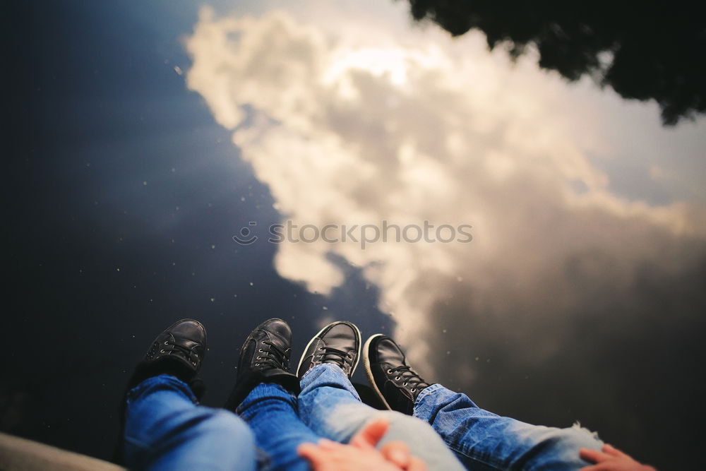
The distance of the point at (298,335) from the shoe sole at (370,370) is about 6.4 inches.
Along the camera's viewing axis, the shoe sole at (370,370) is 21.7 inches out.
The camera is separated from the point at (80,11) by 25.7 inches.
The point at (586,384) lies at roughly 24.9 inches from the camera.
